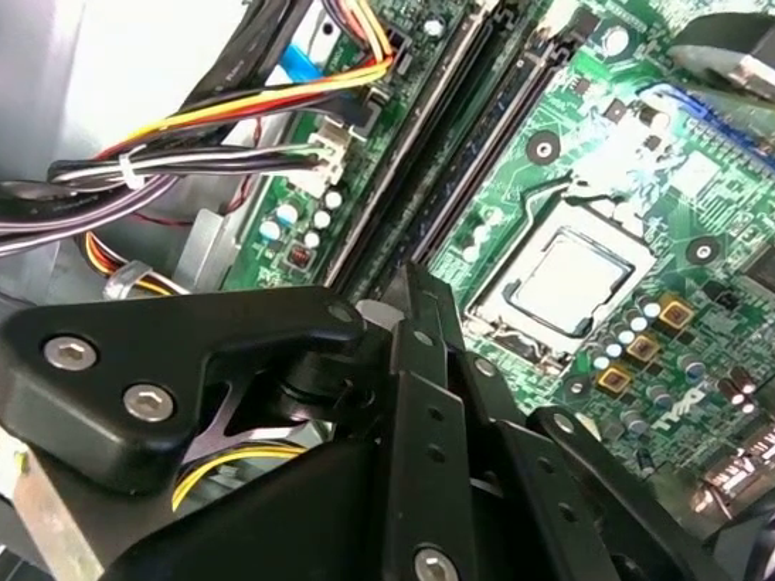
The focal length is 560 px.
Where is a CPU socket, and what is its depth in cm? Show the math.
Pixel: (567, 275)
Endpoints: (518, 333), (611, 221)
Span in pixels = √((611 - 518)² + (333 - 221)²) = 146 px
Actual span ≈ 5.6 cm
Depth = focal length × actual span / span in pixels = 560 × 5.6 / 146 = 21.5 cm
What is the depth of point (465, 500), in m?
0.078
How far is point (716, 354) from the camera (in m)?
0.236
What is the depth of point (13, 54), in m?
0.214
